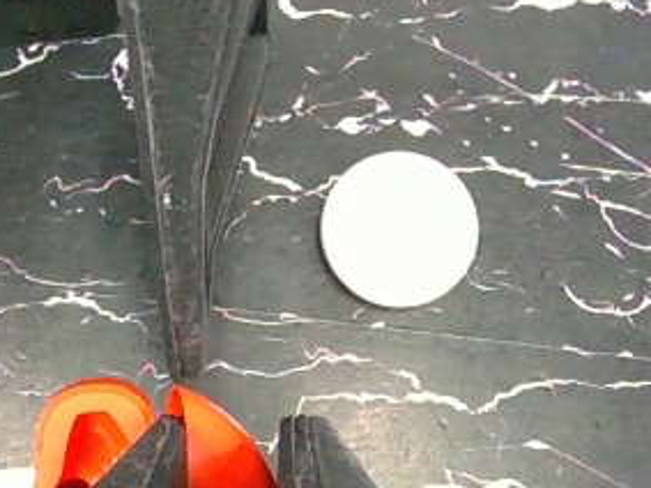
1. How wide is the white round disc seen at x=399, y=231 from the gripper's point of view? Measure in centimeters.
4.9 centimeters.
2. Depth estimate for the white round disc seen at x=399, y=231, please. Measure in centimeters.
28.6 centimeters.
